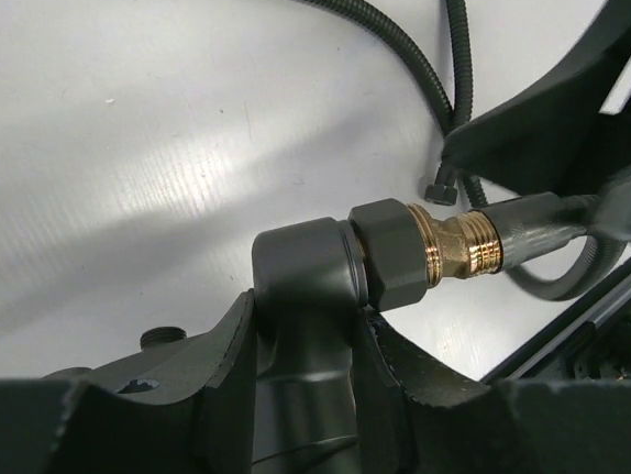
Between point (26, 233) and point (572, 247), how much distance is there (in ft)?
1.571

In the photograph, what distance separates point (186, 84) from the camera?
9.93 inches

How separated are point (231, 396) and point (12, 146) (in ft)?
0.646

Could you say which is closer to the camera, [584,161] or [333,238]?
[333,238]

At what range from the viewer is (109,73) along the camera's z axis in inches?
9.14

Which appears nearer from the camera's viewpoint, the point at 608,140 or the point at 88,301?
the point at 608,140

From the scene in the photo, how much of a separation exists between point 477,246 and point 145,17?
219mm

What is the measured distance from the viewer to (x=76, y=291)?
0.227 m

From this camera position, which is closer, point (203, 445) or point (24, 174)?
point (203, 445)

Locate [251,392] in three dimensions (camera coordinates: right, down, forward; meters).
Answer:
(-0.018, 0.042, 0.116)

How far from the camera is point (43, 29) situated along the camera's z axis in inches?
8.53

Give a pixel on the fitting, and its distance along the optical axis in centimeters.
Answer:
[309,272], 11.6 centimeters

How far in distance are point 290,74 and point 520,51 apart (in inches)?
9.48

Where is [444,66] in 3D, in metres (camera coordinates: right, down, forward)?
(0.104, -0.137, 0.352)

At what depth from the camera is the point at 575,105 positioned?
7.70 inches

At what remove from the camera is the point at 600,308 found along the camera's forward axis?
1.588ft

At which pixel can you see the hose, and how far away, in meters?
(533, 224), 0.134 meters

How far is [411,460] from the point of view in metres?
0.061

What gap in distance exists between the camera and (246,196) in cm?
27.3
